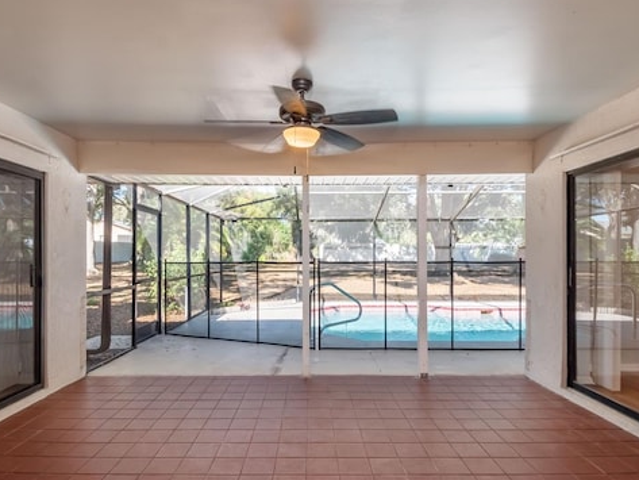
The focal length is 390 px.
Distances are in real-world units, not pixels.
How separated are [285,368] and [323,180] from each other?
2.46 meters

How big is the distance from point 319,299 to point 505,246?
12.0ft

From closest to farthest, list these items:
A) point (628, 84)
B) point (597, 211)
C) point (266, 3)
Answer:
point (266, 3) < point (628, 84) < point (597, 211)

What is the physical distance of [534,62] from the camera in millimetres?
2536

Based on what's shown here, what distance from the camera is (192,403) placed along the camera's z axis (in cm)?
342

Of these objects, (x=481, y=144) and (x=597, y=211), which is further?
(x=481, y=144)

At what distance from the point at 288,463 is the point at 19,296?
280cm

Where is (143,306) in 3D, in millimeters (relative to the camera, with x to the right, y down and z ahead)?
(-2685, 1014, 5883)

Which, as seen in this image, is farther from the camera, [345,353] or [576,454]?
[345,353]

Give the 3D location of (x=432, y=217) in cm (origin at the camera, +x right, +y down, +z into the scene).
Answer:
(200, -40, 701)

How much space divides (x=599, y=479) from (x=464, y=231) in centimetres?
501

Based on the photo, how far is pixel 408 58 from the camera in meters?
2.45

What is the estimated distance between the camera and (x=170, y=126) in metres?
3.69

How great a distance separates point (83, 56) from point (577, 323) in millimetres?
4515

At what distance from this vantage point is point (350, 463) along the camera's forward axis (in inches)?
97.2

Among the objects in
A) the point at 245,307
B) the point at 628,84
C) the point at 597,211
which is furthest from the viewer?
the point at 245,307

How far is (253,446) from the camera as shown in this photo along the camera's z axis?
2.66 m

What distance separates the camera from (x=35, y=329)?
11.6 ft

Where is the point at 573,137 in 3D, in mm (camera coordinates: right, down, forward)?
(2308, -931, 3677)

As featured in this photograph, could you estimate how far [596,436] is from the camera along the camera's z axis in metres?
2.89

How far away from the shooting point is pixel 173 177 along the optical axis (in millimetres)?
4960

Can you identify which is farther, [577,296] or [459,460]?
[577,296]

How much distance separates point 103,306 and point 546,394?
5177mm
